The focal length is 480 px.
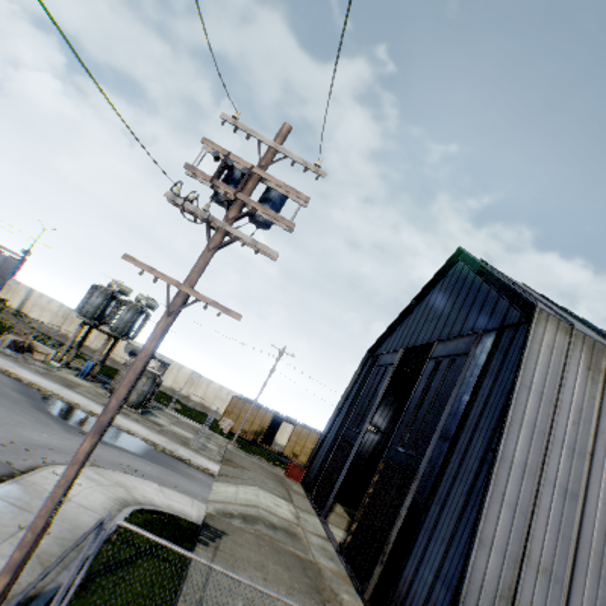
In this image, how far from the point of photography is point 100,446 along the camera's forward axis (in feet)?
74.3

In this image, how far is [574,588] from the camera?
12.0 m

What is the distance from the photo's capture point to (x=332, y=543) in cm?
2225

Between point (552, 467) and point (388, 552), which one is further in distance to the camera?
point (388, 552)

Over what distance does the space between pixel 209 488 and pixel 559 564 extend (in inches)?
668

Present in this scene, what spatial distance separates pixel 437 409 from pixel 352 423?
506 inches

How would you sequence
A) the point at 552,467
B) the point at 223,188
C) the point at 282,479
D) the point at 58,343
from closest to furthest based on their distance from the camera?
the point at 223,188
the point at 552,467
the point at 282,479
the point at 58,343

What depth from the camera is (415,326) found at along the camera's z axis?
29.0m

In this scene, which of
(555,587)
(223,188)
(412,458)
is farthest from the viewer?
(412,458)

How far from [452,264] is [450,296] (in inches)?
143

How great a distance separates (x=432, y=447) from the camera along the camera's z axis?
17.7 metres

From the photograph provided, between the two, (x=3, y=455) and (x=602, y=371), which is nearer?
(x=602, y=371)

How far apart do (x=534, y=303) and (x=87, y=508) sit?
1477 centimetres

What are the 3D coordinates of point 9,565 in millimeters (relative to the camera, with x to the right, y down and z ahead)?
(-4488, 4101, 8169)

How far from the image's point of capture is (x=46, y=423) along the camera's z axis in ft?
72.2

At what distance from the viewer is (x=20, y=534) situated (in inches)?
452

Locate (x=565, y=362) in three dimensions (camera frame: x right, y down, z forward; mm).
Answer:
(8239, 1876, 14280)

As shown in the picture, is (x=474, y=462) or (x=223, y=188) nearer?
(x=223, y=188)

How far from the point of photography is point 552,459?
13.1 metres

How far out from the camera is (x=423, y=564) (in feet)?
47.2

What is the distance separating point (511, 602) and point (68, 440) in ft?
57.7

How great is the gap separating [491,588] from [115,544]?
31.3ft

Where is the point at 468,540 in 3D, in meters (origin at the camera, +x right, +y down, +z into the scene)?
(4.55, 6.42, 12.76)
